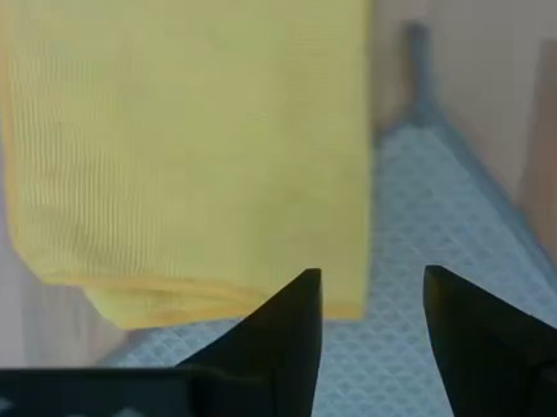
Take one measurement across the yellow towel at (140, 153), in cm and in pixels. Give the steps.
Actual size ≈ 15.8 cm
Opposite edges: (4, 153), (368, 153)
Size in the image = 368 − 4 = 364 px
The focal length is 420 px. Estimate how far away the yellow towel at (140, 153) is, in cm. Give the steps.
Depth = focal length × actual size / size in the image = 420 × 15.8 / 364 = 18.2 cm
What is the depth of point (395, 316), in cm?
18.0
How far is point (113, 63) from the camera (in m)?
0.169
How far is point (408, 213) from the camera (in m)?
0.171
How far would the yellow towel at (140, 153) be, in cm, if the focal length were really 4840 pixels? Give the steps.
Depth = focal length × actual size / size in the image = 4840 × 15.8 / 364 = 210.1 cm
